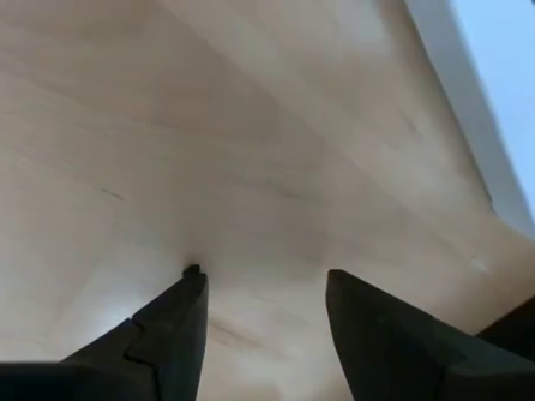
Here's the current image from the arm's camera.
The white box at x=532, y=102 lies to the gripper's right.
